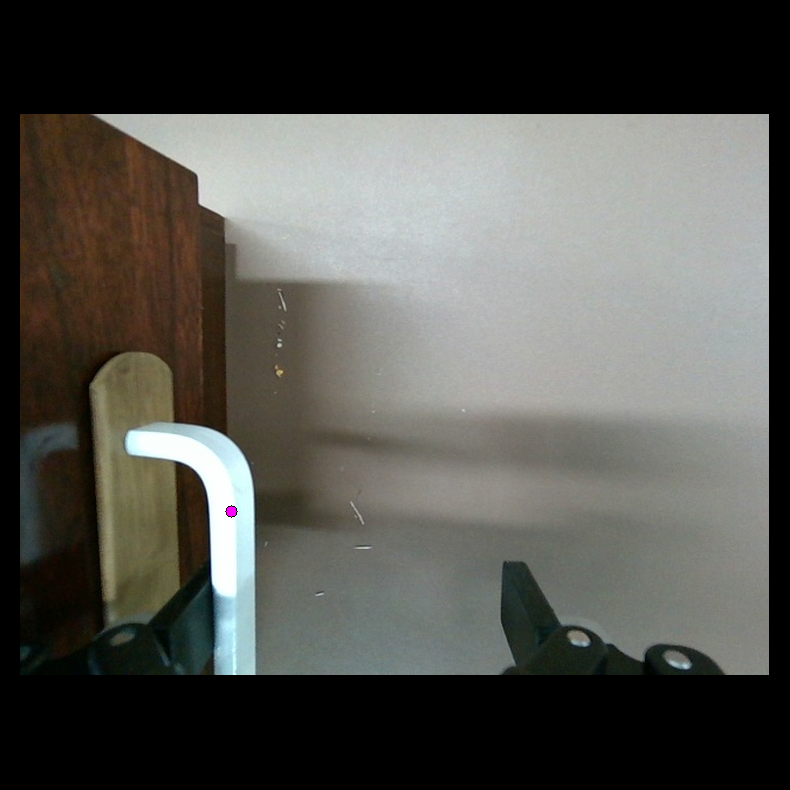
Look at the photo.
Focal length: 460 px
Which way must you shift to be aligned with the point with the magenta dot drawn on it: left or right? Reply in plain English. Left!
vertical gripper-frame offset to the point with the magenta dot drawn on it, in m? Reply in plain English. It's 0.034 meters up.
